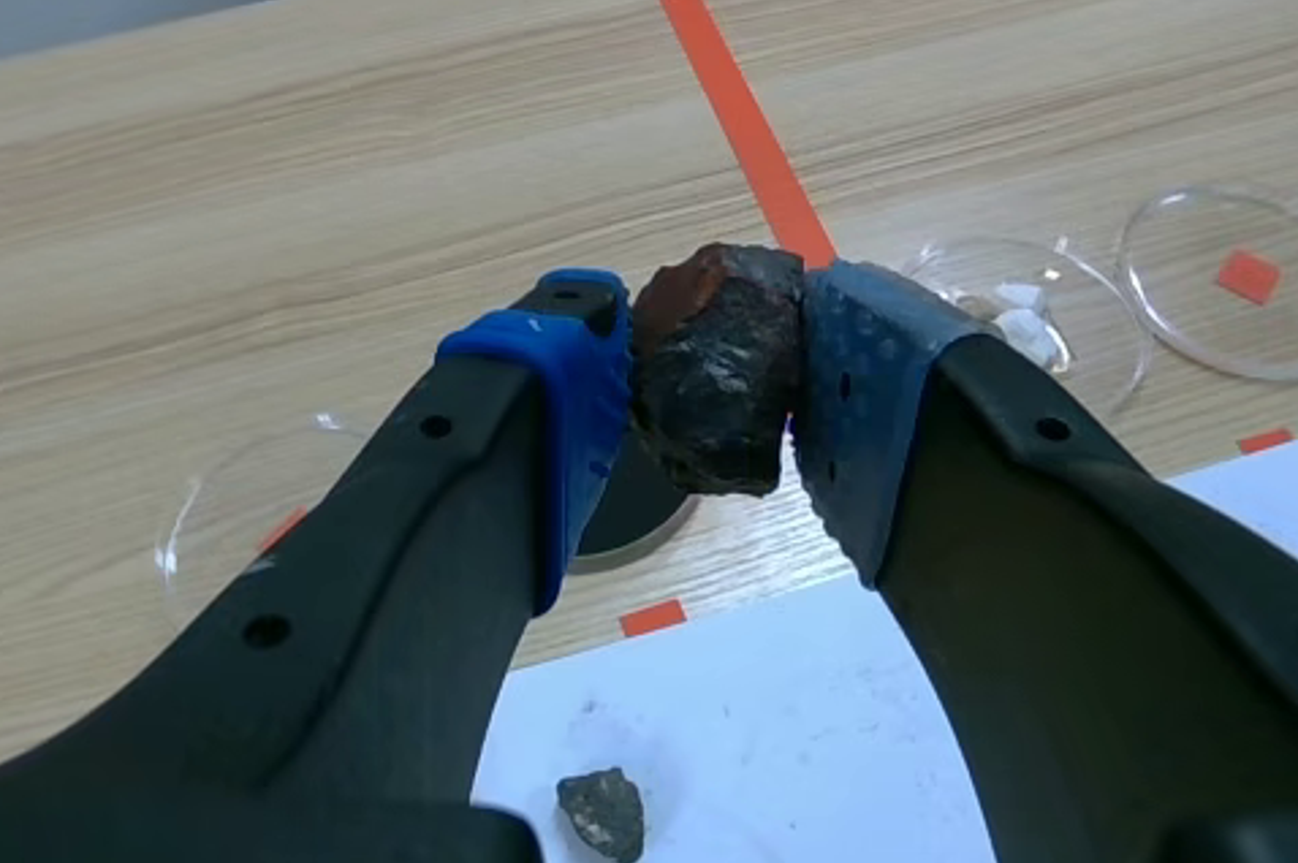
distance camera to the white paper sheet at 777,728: 31.2 cm
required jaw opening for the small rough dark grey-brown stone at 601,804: 1.8 cm
